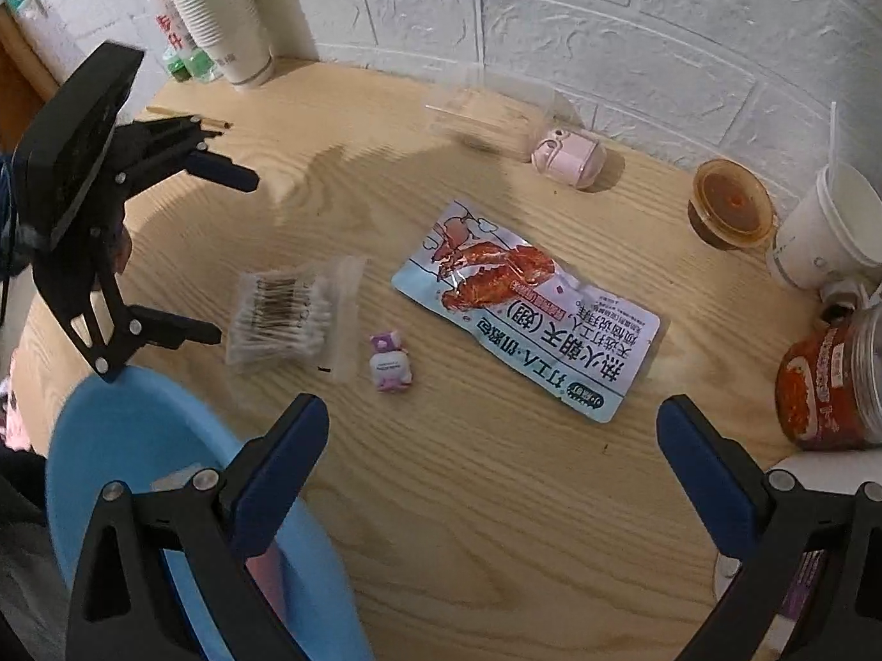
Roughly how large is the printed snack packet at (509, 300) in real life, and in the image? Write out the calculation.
Actual size ≈ 14.3 cm
Endpoints: (420, 248), (635, 374)
Apparent size = √((635 − 420)² + (374 − 248)²) = 249 px
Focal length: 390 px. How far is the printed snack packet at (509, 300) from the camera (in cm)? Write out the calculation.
Distance = focal length × actual size / apparent size = 390 × 14.3 / 249 = 22.4 cm
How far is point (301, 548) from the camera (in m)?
0.099
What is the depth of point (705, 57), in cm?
18.5
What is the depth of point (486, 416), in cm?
19.7
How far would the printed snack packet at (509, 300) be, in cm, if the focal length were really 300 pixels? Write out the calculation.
Distance = focal length × actual size / apparent size = 300 × 14.3 / 249 = 17.2 cm
